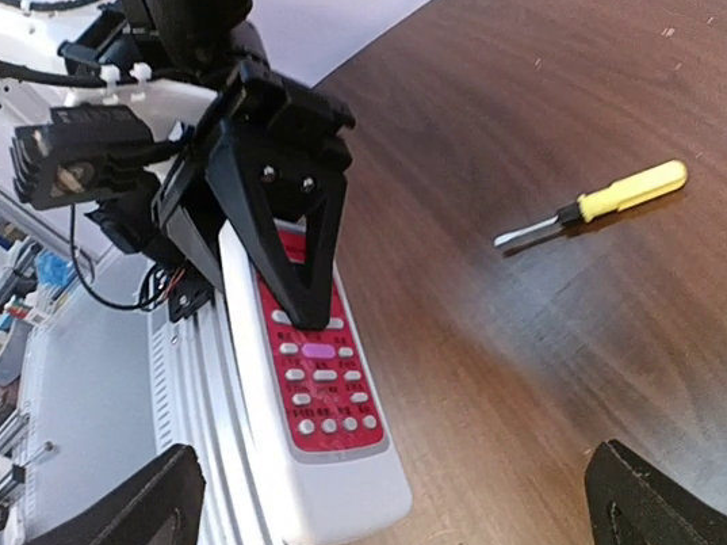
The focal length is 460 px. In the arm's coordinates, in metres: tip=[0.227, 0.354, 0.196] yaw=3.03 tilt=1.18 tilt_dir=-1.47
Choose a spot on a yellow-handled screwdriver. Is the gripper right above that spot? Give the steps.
Yellow-handled screwdriver: at (662, 179)
Going straight down, the gripper lands at: (551, 514)
Error right in the image ≈ 0.126 m
Error up in the image ≈ 0.187 m
Image right, in the arm's axes = (cos(yaw), sin(yaw)) = (cos(3.03), sin(3.03)) = (-0.994, 0.111)
Image up, in the arm's axes = (-sin(yaw), cos(yaw)) = (-0.111, -0.994)
Move = error right × image right + error up × image up = 0.126 × (-0.994, 0.111) + 0.187 × (-0.111, -0.994) = (-0.146, -0.172) m
Target = tip + move = (0.227, 0.354) + (-0.146, -0.172) = (0.081, 0.182) m
Distance to move = √((-0.146)² + (-0.172)²) = 0.226 m
Lined up (within 0.02 m)? 0.226 ≥ 0.02, so no
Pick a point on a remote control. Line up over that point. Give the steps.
Remote control: at (329, 472)
Going straight down, the gripper lands at: (551, 514)
Error right in the image ≈ -0.039 m
Error up in the image ≈ 0.010 m
Image right, in the arm's axes = (cos(yaw), sin(yaw)) = (cos(3.03), sin(3.03)) = (-0.994, 0.111)
Image up, in the arm's axes = (-sin(yaw), cos(yaw)) = (-0.111, -0.994)
Move = error right × image right + error up × image up = -0.039 × (-0.994, 0.111) + 0.010 × (-0.111, -0.994) = (0.038, -0.014) m
Target = tip + move = (0.227, 0.354) + (0.038, -0.014) = (0.265, 0.340) m
Distance to move = √(0.038² + (-0.014)²) = 0.040 m
Lined up to begin with (within 0.02 m)? 0.040 ≥ 0.02, so no
